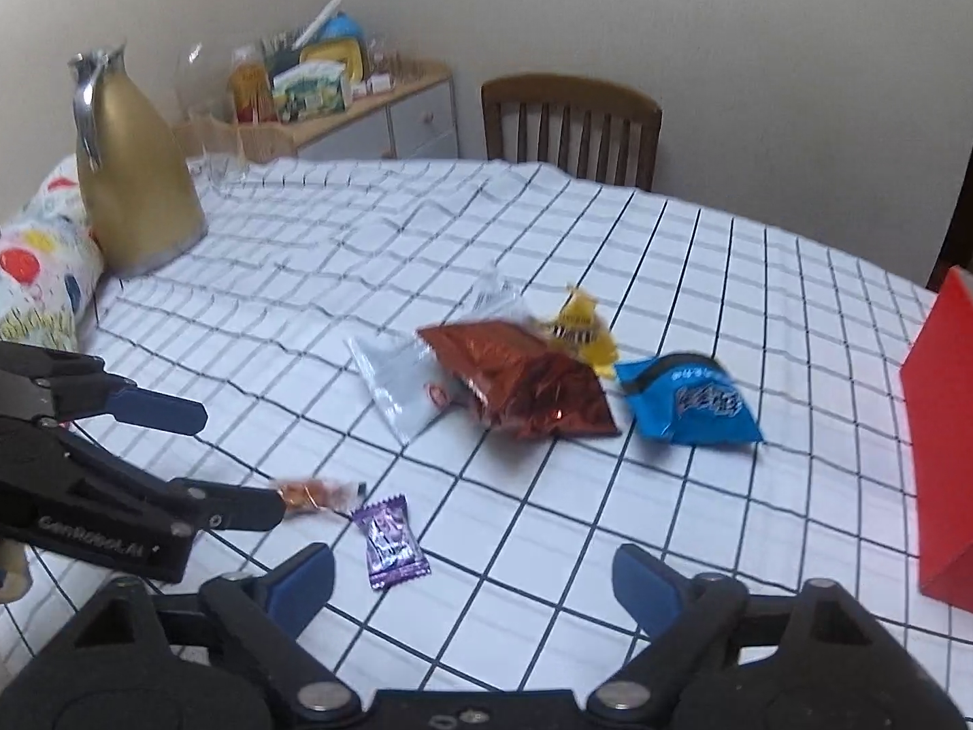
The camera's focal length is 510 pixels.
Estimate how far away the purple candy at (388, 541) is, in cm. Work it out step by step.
Real span ~ 2.4 cm
Endpoints: (367, 549), (413, 533)
Span in pixels = sqrt((413 - 367)**2 + (549 - 533)**2) = 49 px
Distance = focal length * real span / span in pixels = 510 * 2.4 / 49 = 25.0 cm
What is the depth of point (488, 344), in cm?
24.8
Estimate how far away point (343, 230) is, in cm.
47.6
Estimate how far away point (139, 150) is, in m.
0.397
